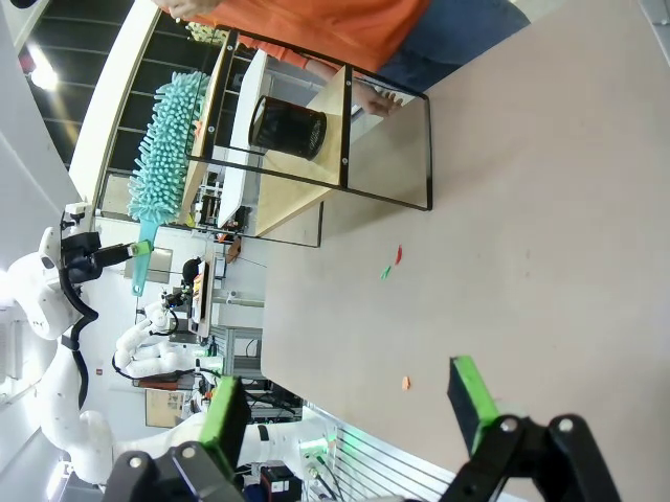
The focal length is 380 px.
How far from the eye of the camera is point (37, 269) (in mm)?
549

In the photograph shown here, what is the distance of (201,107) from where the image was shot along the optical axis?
0.613 meters

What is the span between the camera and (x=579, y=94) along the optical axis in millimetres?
337

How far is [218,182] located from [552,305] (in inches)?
192.18

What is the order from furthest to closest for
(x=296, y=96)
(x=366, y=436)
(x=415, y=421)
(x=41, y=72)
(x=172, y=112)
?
(x=41, y=72) > (x=296, y=96) > (x=366, y=436) > (x=172, y=112) > (x=415, y=421)

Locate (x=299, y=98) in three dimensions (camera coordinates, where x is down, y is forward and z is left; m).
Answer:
(-1.074, 2.377, 0.240)

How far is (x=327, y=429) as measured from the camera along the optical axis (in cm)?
101.3

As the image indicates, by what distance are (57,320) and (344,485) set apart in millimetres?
821

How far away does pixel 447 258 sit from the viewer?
1.698ft

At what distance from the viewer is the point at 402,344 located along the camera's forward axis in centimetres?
58.2

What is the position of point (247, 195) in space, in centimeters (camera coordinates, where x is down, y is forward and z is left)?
(-36.1, 208.7, 50.1)

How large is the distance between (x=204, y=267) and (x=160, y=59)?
14.410 feet

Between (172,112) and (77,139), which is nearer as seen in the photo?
(172,112)

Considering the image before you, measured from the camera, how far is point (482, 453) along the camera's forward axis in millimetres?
91

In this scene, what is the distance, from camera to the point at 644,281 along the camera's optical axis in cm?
26.6

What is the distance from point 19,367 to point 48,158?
201.7 cm

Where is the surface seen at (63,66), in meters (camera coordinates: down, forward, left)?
(-2.785, 3.923, 3.945)

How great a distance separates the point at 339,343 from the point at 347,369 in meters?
0.062

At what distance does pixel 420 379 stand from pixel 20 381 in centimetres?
376.2

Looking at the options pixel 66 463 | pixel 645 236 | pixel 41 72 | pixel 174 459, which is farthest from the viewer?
pixel 41 72

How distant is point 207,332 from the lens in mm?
2226

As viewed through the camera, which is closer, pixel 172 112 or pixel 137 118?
pixel 172 112

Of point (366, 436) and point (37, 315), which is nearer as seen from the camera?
point (37, 315)
